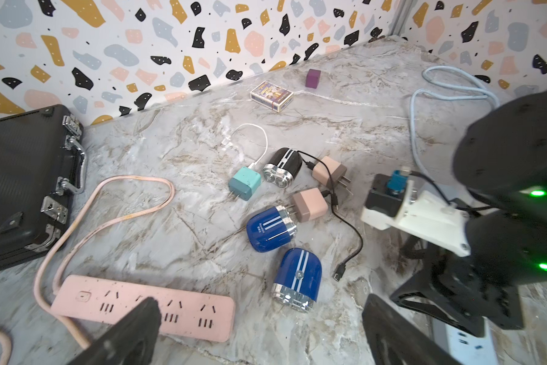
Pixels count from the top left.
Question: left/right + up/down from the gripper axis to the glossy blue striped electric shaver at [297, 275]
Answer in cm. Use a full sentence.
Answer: The sideways and vertical offset from the gripper's axis to the glossy blue striped electric shaver at [297, 275] is 4.7 centimetres to the right and 12.0 centimetres down.

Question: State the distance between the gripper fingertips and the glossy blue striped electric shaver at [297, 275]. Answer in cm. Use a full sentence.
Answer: The gap between the jaw tips and the glossy blue striped electric shaver at [297, 275] is about 17.9 centimetres.

